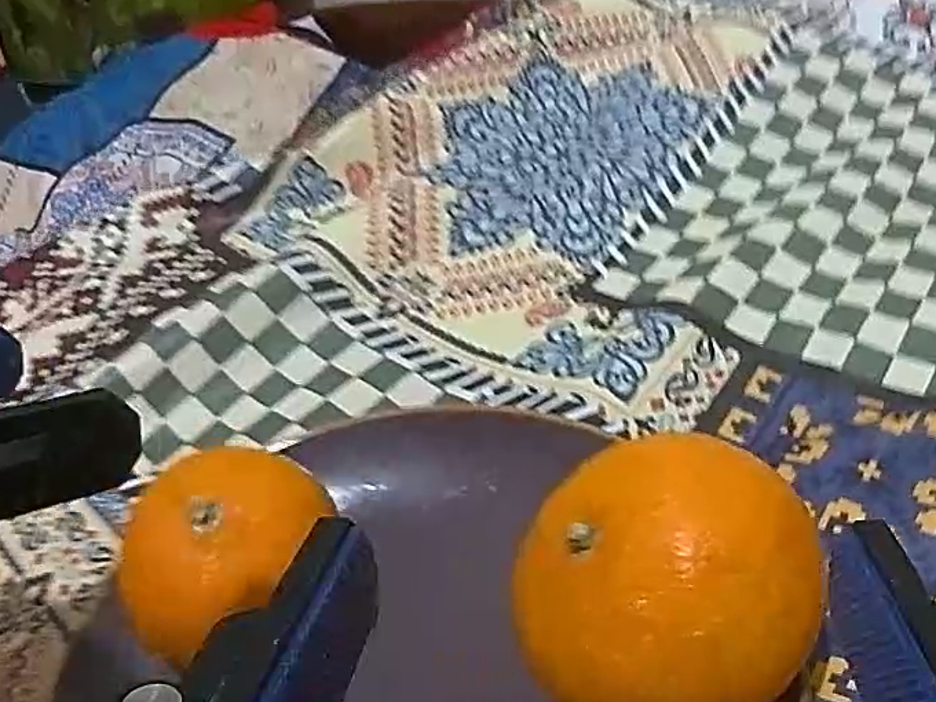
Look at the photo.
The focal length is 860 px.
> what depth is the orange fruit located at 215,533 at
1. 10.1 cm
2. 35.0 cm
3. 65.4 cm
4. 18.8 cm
4.
